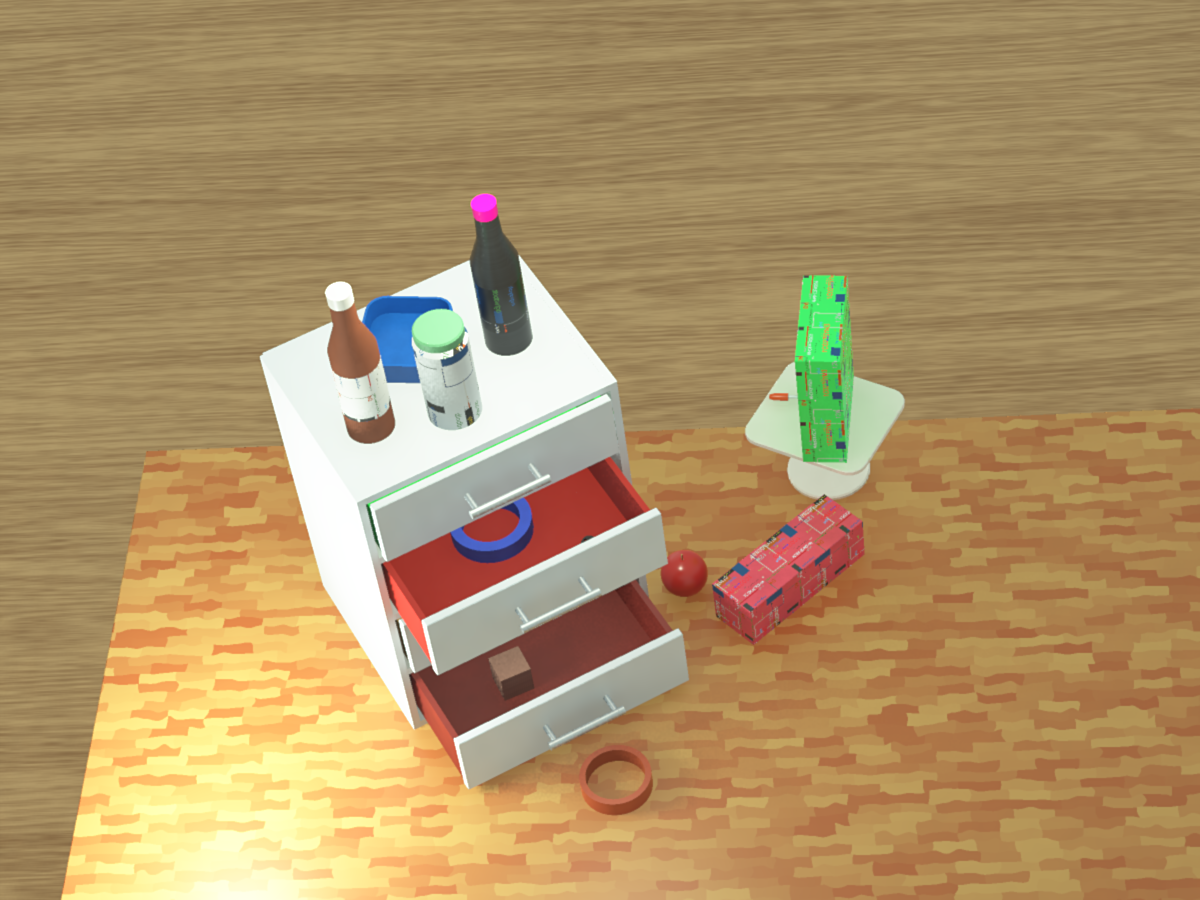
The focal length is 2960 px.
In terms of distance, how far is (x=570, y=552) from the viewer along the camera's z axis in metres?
3.580

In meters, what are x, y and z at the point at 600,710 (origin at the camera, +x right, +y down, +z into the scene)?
(0.001, 0.332, 3.779)

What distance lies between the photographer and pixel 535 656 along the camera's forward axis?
3.882 meters

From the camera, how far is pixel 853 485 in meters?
4.027

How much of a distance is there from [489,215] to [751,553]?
66.2cm

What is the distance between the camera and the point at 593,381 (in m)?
3.595

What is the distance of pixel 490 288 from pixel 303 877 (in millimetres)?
782

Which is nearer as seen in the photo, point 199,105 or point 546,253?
point 546,253

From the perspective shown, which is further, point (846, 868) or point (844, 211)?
point (844, 211)

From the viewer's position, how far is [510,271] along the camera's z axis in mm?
3542

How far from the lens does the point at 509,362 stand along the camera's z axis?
11.915 ft

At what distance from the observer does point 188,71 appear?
592.1cm

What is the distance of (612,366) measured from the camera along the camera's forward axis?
5254mm

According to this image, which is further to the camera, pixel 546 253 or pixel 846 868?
pixel 546 253

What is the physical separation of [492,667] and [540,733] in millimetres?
129

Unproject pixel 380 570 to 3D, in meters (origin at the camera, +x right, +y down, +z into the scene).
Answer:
(-0.267, 0.147, 3.604)

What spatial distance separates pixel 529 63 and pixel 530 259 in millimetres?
551
